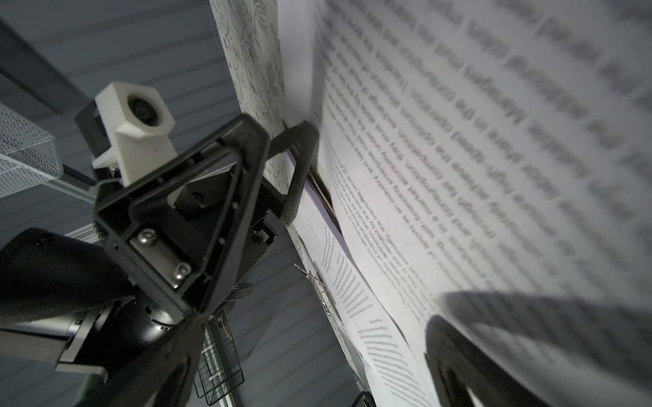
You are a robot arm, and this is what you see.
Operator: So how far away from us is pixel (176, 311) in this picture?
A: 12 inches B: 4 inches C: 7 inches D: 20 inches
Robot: B
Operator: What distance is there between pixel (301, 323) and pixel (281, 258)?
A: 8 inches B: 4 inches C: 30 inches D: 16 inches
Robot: A
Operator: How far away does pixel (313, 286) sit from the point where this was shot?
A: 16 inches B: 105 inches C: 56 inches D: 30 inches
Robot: D
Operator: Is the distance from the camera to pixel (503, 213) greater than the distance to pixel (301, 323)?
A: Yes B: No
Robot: B
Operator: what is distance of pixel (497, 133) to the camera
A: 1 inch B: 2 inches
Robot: B
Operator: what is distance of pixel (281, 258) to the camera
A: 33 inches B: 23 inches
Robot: A
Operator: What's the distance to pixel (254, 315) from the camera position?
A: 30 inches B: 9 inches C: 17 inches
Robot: A
